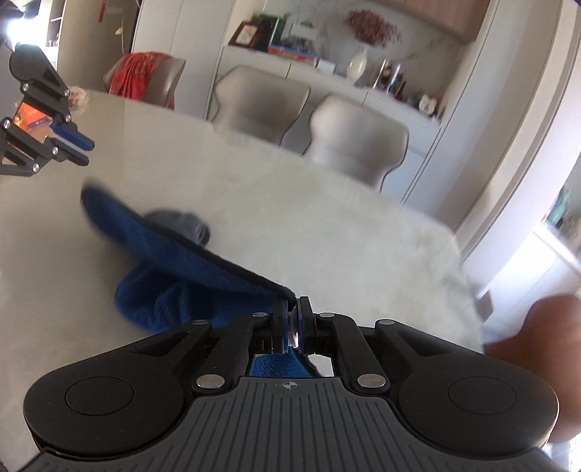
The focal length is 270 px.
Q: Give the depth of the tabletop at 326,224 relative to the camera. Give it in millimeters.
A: 489mm
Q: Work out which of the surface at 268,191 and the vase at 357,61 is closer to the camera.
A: The surface at 268,191
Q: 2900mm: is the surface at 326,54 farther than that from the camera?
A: No
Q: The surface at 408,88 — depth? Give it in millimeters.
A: 1299mm
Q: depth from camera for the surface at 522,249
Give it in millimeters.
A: 1185mm
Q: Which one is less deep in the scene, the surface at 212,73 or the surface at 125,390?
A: The surface at 125,390
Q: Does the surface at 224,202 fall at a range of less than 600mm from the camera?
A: Yes
